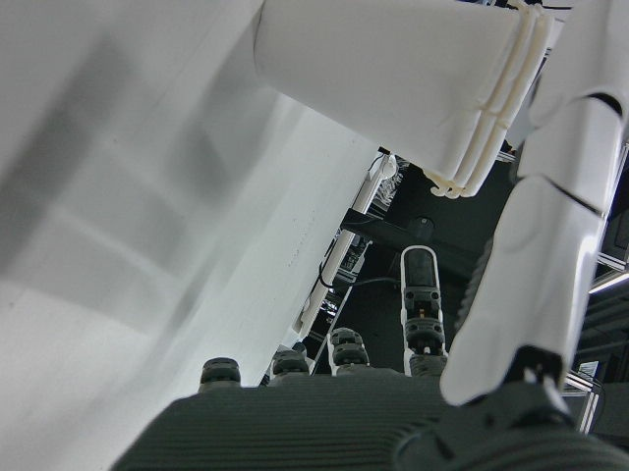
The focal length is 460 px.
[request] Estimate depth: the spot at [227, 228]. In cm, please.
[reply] 25.5 centimetres.
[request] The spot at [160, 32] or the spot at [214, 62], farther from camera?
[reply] The spot at [214, 62].
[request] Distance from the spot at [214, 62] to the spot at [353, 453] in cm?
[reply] 15.2 centimetres.
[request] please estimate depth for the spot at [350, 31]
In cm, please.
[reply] 17.6 centimetres.
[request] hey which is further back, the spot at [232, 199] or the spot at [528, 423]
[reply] The spot at [232, 199].
